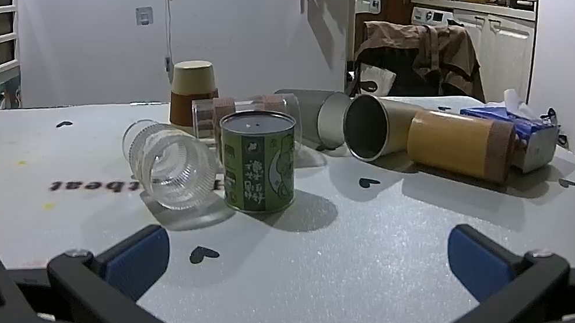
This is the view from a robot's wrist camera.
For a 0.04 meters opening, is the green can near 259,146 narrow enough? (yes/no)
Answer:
No
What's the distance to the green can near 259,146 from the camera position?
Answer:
I'd estimate 0.393 meters.
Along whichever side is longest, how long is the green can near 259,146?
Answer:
I make the green can near 259,146 about 0.100 meters.
